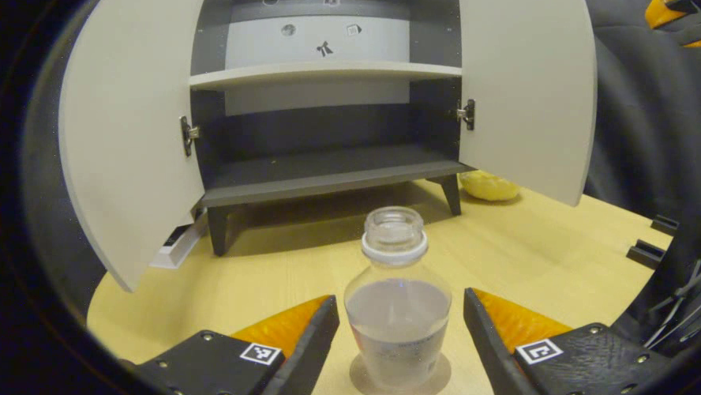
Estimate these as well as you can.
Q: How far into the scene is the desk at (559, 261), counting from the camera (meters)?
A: 0.283 meters.
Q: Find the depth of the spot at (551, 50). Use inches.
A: 7.3 inches.
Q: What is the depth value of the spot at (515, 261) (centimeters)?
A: 31.3 centimeters.
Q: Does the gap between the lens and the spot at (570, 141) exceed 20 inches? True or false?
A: False.
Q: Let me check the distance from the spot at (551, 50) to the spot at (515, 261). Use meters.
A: 0.347 meters.
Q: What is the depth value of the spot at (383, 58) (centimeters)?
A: 60.1 centimeters.
